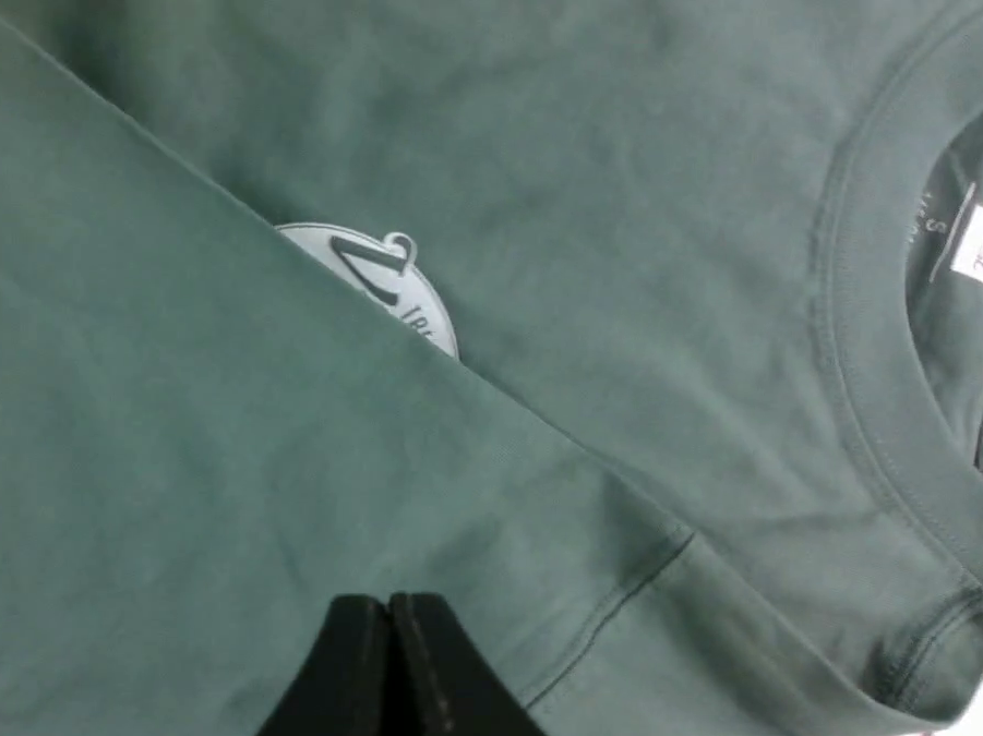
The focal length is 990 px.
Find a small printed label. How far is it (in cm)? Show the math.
Pixel: (374, 263)
Endpoints: (366, 293), (407, 237)
Size in the image = √((407 − 366)² + (293 − 237)²) = 69 px
Actual size ≈ 1.9 cm
Distance from the camera = focal length × actual size / size in the image = 990 × 1.9 / 69 = 27.3 cm
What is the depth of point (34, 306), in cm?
25.1
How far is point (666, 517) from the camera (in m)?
0.270
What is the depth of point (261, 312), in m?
0.257
